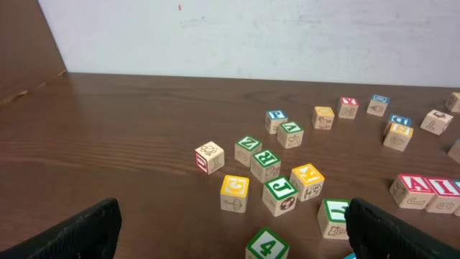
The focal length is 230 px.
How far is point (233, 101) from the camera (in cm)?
50.3
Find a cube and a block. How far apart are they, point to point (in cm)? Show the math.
Cube: at (235, 184), depth ≈ 27.6 cm
Block: at (307, 178), depth ≈ 28.4 cm
Offset in the image plane ≈ 8.8 cm
Depth offset = 28.4 − 27.6 = 0.8 cm
Straight-line distance = √(offset in the image plane² + depth offset²) = √(8.8² + 0.8²) = 8.8 cm
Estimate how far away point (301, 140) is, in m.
0.377
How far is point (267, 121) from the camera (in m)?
0.411
